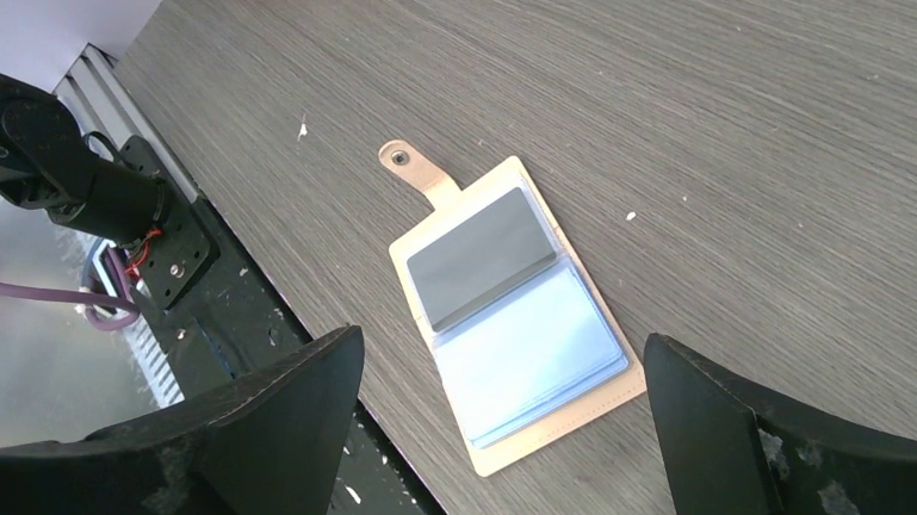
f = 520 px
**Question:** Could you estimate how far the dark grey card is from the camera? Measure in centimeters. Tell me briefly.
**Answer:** 30.1cm.

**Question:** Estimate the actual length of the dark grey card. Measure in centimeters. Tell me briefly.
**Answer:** Looks like 8.5cm.

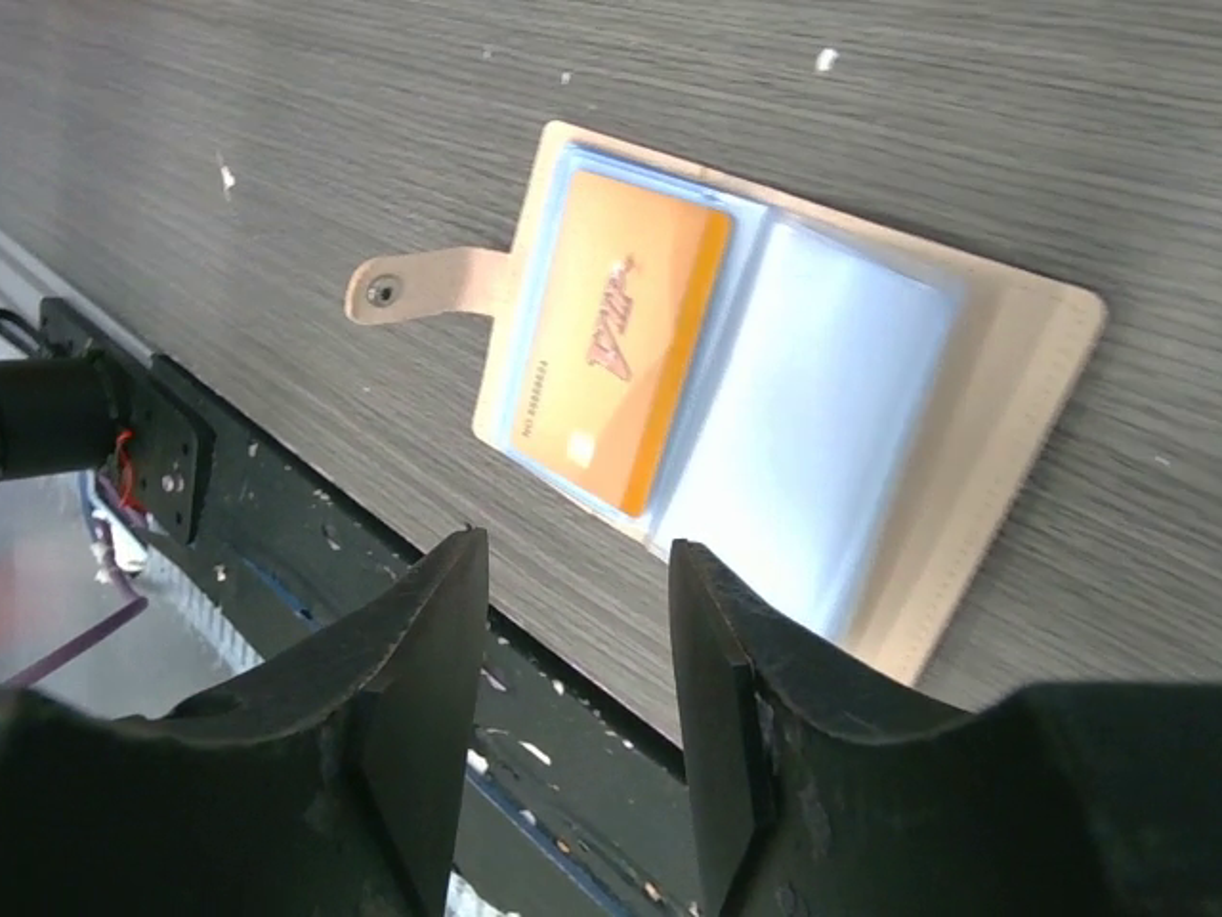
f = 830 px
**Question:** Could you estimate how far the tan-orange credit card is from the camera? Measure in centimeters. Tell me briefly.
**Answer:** 21.9cm.

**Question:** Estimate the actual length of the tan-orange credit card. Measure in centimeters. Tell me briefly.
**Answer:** Looks like 8.5cm.

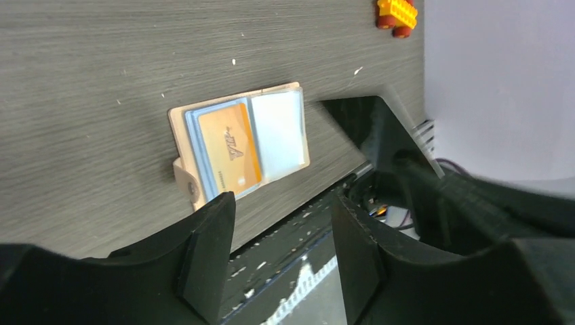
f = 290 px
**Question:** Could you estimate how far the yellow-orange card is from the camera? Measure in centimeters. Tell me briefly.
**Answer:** 27.5cm.

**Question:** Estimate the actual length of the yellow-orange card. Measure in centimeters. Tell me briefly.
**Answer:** Looks like 8.5cm.

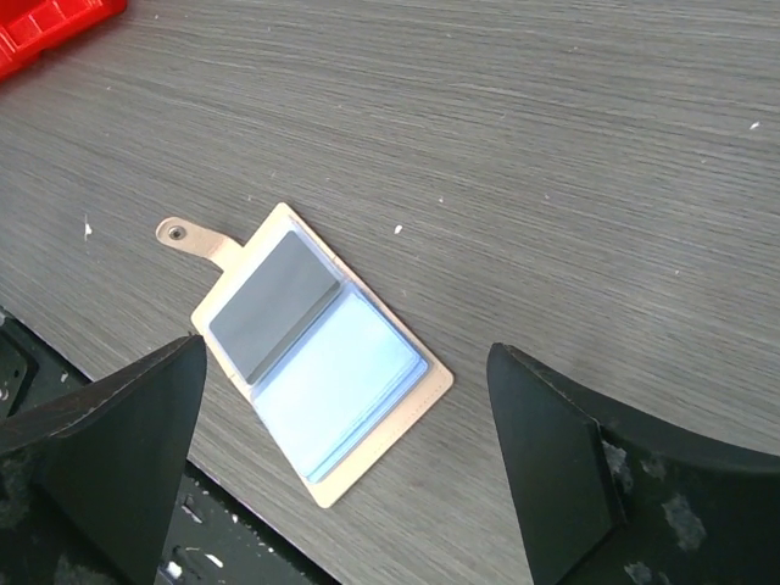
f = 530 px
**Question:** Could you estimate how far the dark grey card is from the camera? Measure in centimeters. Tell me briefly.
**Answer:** 32.0cm.

